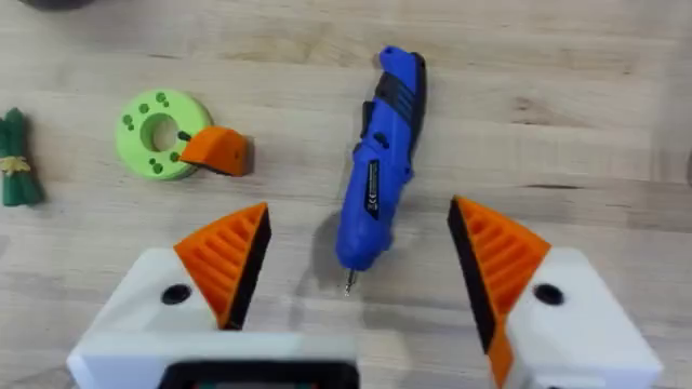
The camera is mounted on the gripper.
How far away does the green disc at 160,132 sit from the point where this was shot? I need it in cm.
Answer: It's about 39 cm away.
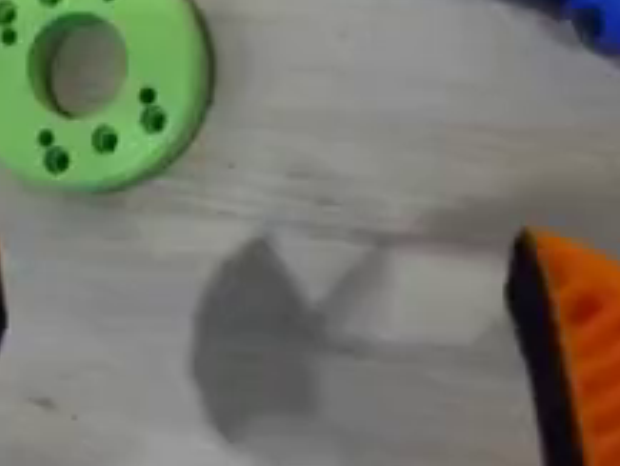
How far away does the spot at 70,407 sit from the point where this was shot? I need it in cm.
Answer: It's about 38 cm away.
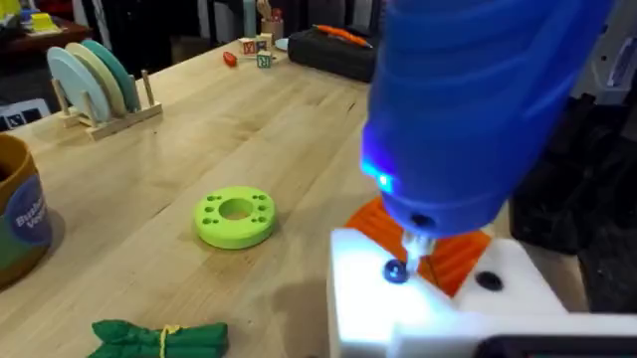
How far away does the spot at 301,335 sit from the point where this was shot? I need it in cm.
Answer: It's about 30 cm away.
